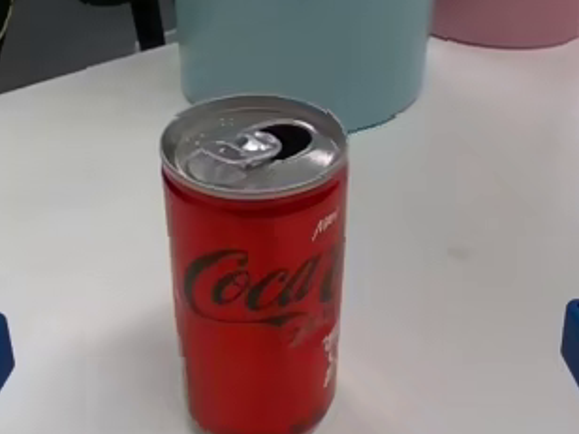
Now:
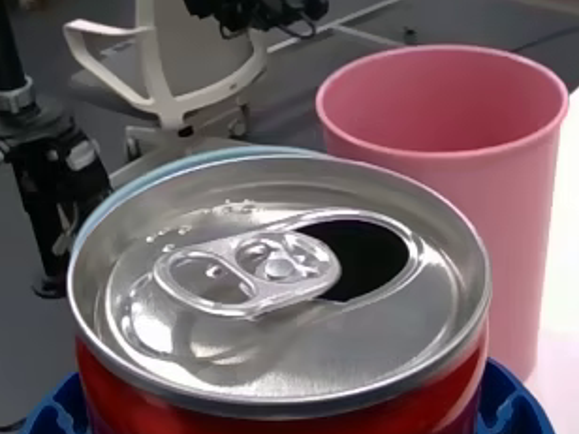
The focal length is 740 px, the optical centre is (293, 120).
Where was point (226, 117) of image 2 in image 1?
hidden
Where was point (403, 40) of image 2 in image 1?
out of view
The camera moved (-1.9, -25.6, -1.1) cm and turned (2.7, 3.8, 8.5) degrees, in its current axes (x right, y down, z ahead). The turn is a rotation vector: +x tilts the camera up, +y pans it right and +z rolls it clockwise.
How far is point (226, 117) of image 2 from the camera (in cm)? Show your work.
Same point in image 1: hidden, so can't triangulate
Depth by eye ≈ 262.3 cm
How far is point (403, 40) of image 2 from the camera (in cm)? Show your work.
Same point in image 1: out of view, so can't triangulate
Depth by eye ≈ 345.0 cm
